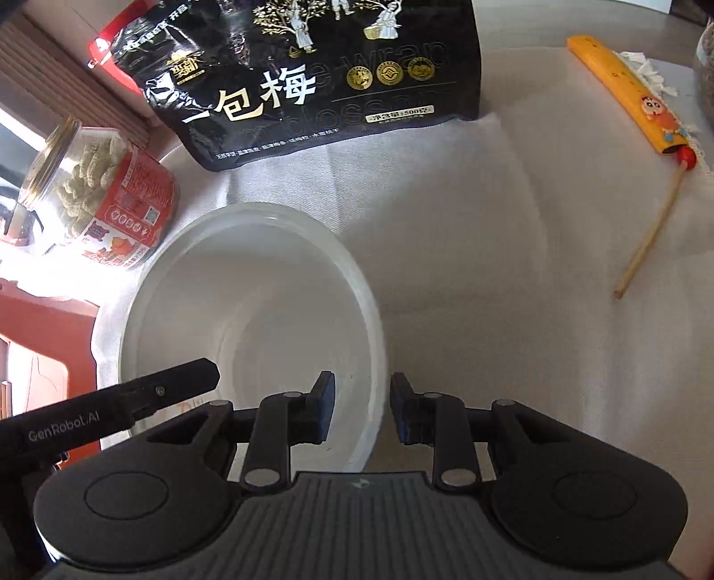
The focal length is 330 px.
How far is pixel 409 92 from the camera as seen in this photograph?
0.604ft

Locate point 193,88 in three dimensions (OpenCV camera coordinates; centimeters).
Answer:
(-11.9, -15.2, 18.0)

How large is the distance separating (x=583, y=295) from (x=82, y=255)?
39.9 centimetres

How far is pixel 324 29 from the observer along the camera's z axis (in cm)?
14.9

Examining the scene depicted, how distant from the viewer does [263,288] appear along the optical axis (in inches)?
6.22

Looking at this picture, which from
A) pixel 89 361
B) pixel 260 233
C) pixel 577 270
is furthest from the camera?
pixel 89 361

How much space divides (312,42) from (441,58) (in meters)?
0.079

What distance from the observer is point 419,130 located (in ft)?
0.727

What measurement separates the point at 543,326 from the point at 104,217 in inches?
12.80

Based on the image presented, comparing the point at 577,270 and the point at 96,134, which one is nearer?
the point at 577,270

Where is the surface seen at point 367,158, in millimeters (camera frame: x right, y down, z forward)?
(5, -104, 227)

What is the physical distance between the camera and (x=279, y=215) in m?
0.127

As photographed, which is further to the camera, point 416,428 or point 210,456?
point 416,428

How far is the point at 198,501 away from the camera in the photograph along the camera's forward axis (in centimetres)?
4.6

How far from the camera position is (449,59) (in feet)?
0.522

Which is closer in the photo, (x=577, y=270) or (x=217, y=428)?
(x=217, y=428)

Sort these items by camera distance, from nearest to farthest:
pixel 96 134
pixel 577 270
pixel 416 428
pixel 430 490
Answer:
pixel 430 490, pixel 416 428, pixel 577 270, pixel 96 134

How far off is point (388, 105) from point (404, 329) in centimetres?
14.7

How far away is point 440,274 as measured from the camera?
19.1 centimetres

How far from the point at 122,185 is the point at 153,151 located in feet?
3.749

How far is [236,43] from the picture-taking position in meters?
0.152

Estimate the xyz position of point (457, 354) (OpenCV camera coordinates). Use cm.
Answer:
(5.3, 2.9, 17.7)

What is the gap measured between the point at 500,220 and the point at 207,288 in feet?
0.563
